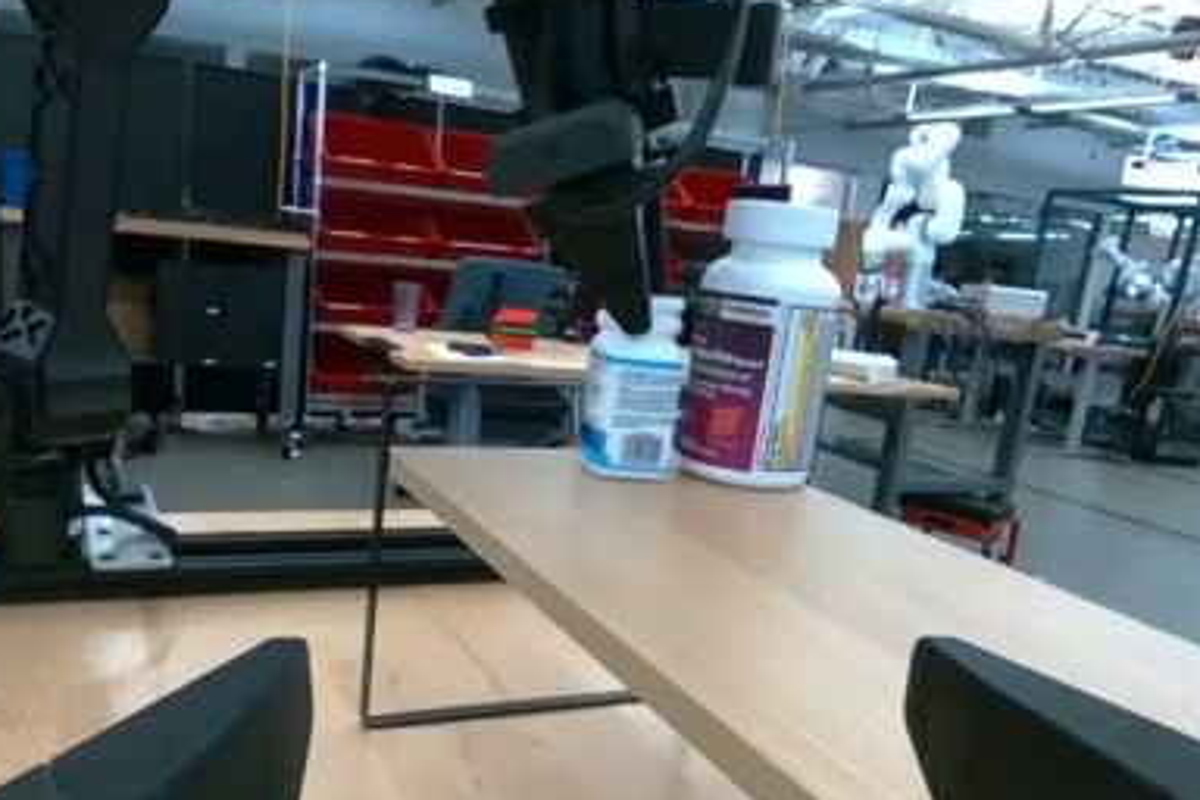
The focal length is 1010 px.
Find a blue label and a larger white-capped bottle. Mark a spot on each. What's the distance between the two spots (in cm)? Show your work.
Blue label: at (632, 392), depth ~ 45.1 cm
Larger white-capped bottle: at (757, 345), depth ~ 46.0 cm
Difference in the image plane ~ 6.2 cm
Depth difference = 46.0 - 45.1 = 0.9 cm
Distance = sqrt(difference in the image plane**2 + depth difference**2) = sqrt(6.2**2 + 0.9**2) = 6.3 cm
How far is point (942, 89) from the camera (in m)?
4.927
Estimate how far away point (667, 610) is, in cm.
30.7
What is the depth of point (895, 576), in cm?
36.5
